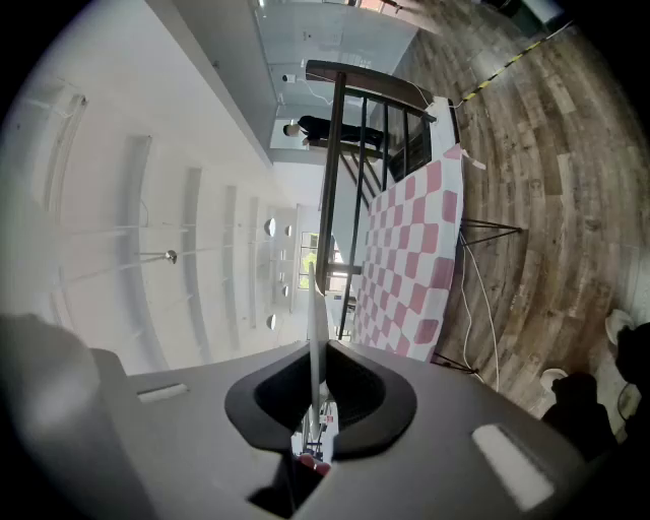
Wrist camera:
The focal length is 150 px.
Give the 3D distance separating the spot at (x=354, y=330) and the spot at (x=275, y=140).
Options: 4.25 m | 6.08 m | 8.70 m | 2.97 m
4.25 m
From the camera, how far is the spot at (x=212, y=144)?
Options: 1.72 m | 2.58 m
1.72 m
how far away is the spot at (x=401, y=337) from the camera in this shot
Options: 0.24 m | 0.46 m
0.46 m
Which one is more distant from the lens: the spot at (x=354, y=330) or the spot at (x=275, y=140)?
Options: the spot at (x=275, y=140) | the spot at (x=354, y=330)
the spot at (x=275, y=140)
